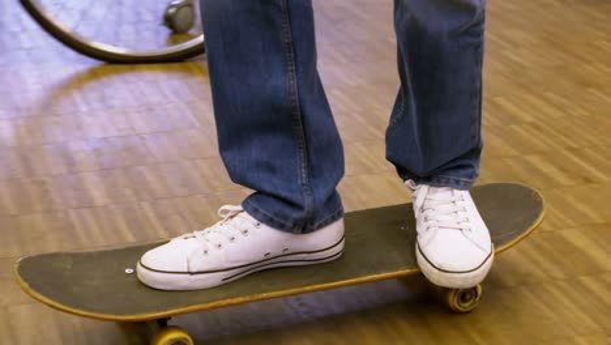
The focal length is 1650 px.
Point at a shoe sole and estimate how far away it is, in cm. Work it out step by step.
Position in the image: (233, 273)
Endpoints: (141, 281), (342, 252)
Apparent span = √((342 - 141)² + (281 - 252)²) = 203 px
Real span ≈ 28.5 cm
Distance from the camera = focal length × real span / apparent span = 1650 × 28.5 / 203 = 231.7 cm
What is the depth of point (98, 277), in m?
2.346
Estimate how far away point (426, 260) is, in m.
2.368
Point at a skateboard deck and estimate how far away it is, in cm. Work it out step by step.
Position in the image: (359, 265)
Endpoints: (34, 297), (539, 218)
Apparent span = √((539 - 34)² + (297 - 218)²) = 511 px
Real span ≈ 73.2 cm
Distance from the camera = focal length × real span / apparent span = 1650 × 73.2 / 511 = 236.4 cm
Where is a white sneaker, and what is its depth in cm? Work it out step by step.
Position in the image: (234, 252)
Endpoints: (137, 268), (341, 234)
Apparent span = √((341 - 137)² + (268 - 234)²) = 207 px
Real span ≈ 29.2 cm
Distance from the camera = focal length × real span / apparent span = 1650 × 29.2 / 207 = 232.8 cm
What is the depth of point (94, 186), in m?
2.906
